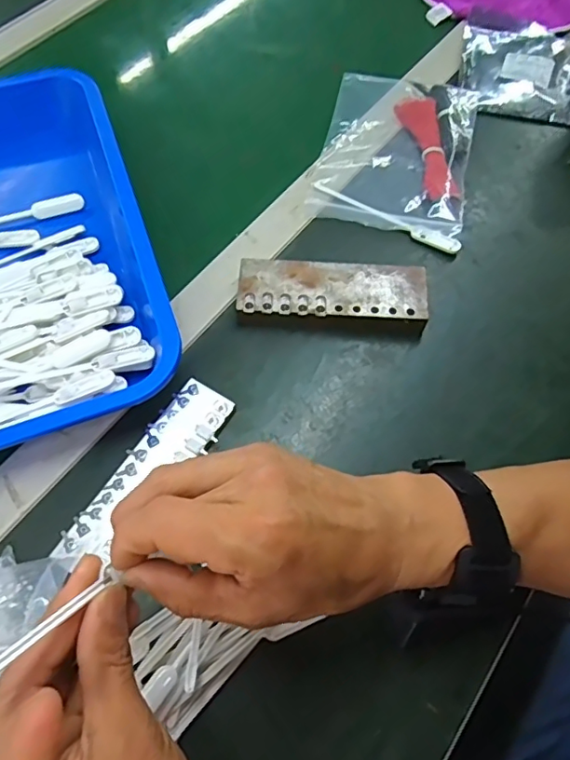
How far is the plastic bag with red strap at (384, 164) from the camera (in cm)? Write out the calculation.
Opposite edges: (448, 84), (428, 246)
Real size ≈ 15.7 cm
Size in pixels = √((448 − 428)² + (246 − 84)²) = 163 px
Focal length ≈ 540 px
Distance from the camera = focal length × real size / size in pixels = 540 × 15.7 / 163 = 52.0 cm
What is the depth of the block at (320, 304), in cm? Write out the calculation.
Opposite edges: (236, 293), (428, 306)
Real size ≈ 15.7 cm
Size in pixels = √((428 − 236)² + (306 − 293)²) = 192 px
Distance from the camera = focal length × real size / size in pixels = 540 × 15.7 / 192 = 44.2 cm
